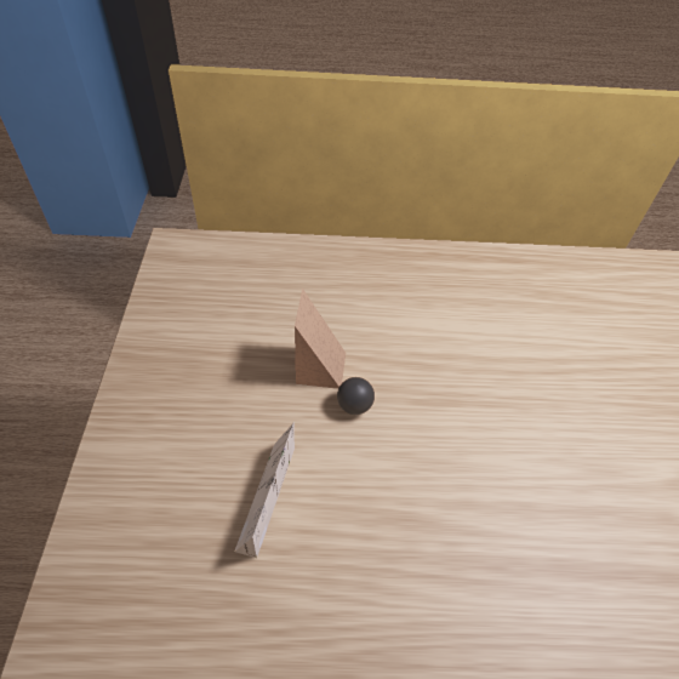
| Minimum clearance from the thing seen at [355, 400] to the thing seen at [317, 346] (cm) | 1.2 |
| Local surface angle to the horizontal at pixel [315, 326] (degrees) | 63 |
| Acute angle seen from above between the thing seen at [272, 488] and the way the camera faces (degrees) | 11 |
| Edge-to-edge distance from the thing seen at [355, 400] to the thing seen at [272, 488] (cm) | 6.6 |
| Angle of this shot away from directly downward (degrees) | 39 |
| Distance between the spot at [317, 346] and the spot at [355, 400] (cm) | 7.4 |
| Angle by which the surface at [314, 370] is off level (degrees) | 90 |
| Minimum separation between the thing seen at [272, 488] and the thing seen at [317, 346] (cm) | 8.2 |
